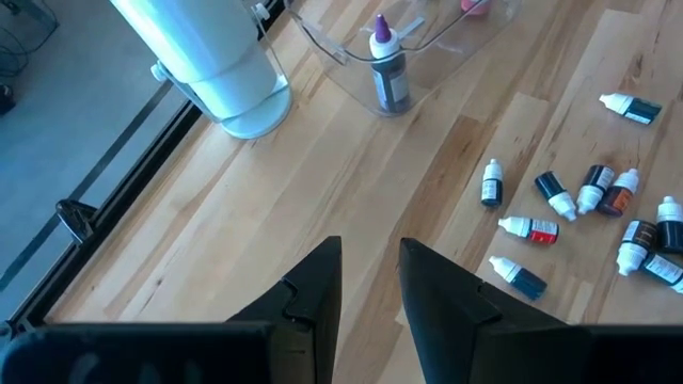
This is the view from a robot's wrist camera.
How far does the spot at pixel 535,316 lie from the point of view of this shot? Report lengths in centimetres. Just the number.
6.1
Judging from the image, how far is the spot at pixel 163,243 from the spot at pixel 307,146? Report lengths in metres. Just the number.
0.211
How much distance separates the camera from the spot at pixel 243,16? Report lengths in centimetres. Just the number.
34.3
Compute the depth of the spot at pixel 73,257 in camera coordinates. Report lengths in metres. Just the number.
0.422
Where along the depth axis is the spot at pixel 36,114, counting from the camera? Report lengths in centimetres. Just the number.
202.1
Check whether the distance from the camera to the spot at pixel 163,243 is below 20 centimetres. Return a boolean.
false
